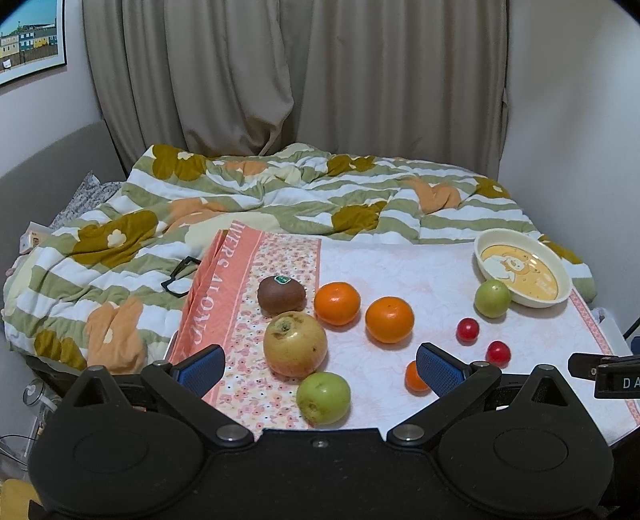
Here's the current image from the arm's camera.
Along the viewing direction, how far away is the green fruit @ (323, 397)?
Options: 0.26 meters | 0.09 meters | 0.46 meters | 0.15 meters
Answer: 0.26 meters
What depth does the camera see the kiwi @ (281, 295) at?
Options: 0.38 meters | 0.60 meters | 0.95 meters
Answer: 0.38 meters
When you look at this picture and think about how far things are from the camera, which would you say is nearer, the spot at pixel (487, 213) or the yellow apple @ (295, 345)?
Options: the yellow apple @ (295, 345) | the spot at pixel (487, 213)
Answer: the yellow apple @ (295, 345)
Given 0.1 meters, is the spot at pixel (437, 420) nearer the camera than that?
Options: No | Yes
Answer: Yes
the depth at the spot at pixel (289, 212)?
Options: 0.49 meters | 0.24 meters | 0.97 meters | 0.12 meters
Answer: 0.97 meters
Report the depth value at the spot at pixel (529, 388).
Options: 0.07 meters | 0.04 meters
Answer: 0.07 meters
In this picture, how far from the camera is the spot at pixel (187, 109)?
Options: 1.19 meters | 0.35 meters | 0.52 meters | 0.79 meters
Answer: 1.19 meters
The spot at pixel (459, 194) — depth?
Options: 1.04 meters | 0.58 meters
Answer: 1.04 meters
